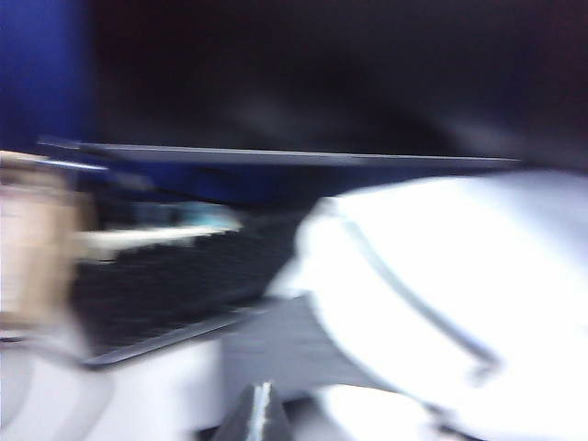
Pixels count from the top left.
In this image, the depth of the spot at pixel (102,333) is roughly 35.7 centimeters.
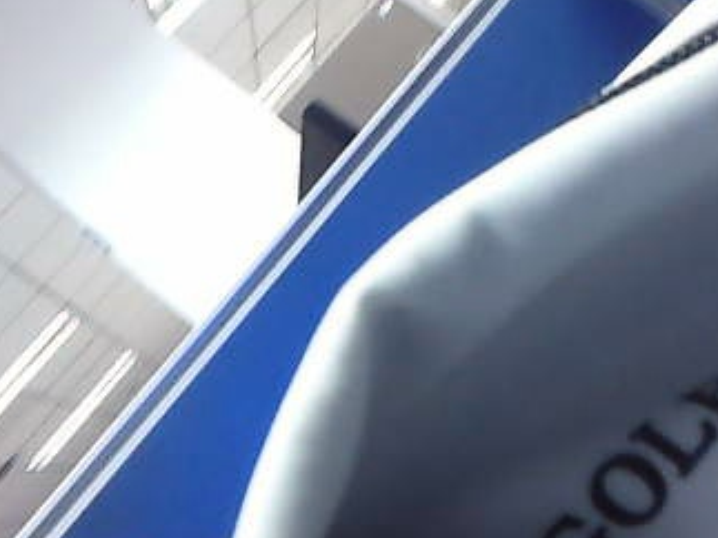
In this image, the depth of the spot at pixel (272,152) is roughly 208.7 centimeters.
